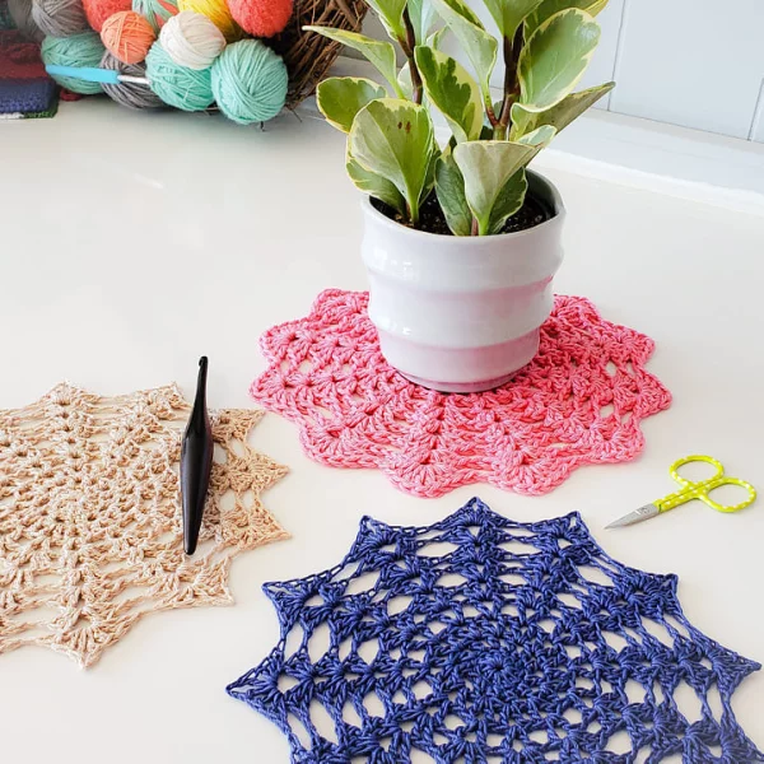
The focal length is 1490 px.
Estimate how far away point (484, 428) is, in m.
0.96
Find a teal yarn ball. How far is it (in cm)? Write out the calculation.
Location: (250, 82)
Edges: (242, 40), (256, 121)
Apparent size = √((256 - 242)² + (121 - 40)²) = 82 px
Real size ≈ 7.3 cm
Depth = focal length · real size / apparent size = 1490 · 7.3 / 82 = 132.6 cm
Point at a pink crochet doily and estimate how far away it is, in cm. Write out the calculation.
Location: (461, 427)
Edges: (251, 392), (664, 408)
Apparent size = √((664 - 251)² + (408 - 392)²) = 413 px
Real size ≈ 27.1 cm
Depth = focal length · real size / apparent size = 1490 · 27.1 / 413 = 97.8 cm
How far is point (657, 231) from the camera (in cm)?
122.2
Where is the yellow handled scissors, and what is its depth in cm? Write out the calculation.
Location: (690, 493)
Edges: (606, 526), (749, 483)
Apparent size = √((749 - 606)² + (526 - 483)²) = 149 px
Real size ≈ 9.1 cm
Depth = focal length · real size / apparent size = 1490 · 9.1 / 149 = 91.0 cm
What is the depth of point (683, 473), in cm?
92.9
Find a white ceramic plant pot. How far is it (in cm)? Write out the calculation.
Location: (462, 297)
Edges: (378, 330), (562, 256)
Apparent size = √((562 - 378)² + (330 - 256)²) = 198 px
Real size ≈ 12.5 cm
Depth = focal length · real size / apparent size = 1490 · 12.5 / 198 = 94.1 cm
